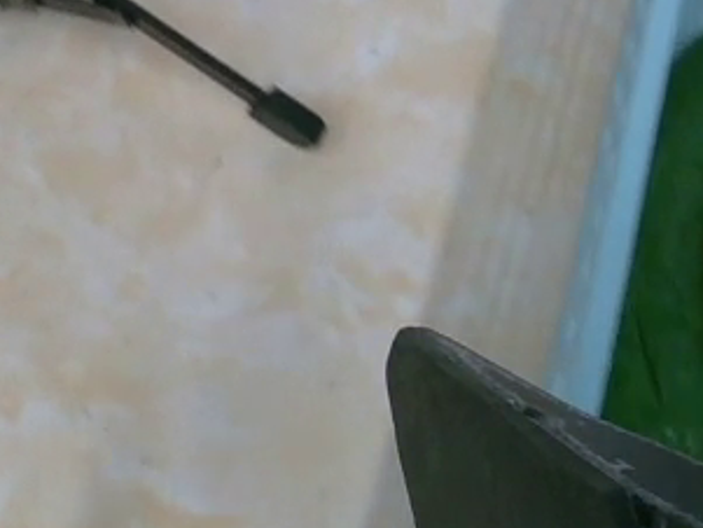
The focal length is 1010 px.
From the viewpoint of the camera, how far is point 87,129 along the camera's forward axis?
1.010 feet

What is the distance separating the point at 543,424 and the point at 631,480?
0.015m

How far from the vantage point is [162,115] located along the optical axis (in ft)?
1.018

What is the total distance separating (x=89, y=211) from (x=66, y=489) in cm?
8.3

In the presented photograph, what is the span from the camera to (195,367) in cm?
28.8

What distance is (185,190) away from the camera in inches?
11.94

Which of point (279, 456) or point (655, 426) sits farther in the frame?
point (279, 456)

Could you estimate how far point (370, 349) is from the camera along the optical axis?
29.3cm

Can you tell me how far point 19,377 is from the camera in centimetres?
28.4

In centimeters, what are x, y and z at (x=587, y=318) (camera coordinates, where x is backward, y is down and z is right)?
(-21.0, 1.0, 4.3)

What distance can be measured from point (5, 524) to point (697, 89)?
0.217 metres

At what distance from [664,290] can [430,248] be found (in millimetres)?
68

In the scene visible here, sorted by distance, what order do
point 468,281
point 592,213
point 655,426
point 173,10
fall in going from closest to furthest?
point 655,426
point 592,213
point 468,281
point 173,10

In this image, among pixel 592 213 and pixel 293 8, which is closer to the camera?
pixel 592 213

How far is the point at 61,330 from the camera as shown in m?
0.289

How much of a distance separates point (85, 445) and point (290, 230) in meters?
0.086

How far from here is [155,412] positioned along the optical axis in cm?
28.4

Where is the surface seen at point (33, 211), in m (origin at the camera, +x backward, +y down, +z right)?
(-0.299, -0.016, -0.097)

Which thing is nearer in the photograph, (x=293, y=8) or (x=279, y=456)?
(x=279, y=456)

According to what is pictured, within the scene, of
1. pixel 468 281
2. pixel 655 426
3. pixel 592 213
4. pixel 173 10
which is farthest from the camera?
pixel 173 10

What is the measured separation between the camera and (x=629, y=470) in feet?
0.333

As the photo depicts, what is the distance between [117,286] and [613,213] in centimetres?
14.2

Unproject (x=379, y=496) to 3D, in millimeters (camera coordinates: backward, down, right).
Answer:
(-281, 62, 6)
